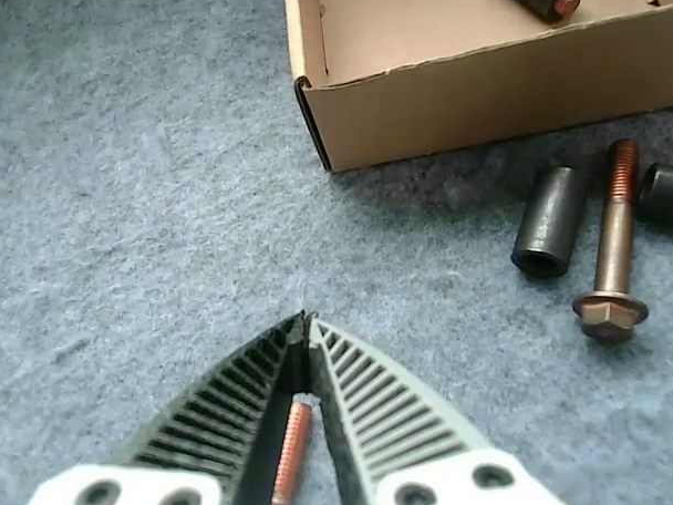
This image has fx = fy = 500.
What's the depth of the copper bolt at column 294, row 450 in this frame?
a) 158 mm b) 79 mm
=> a)
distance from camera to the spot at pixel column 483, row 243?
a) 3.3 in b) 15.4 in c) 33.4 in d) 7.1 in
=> d)
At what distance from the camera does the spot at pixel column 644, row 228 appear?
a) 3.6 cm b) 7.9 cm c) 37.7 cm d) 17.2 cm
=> d)
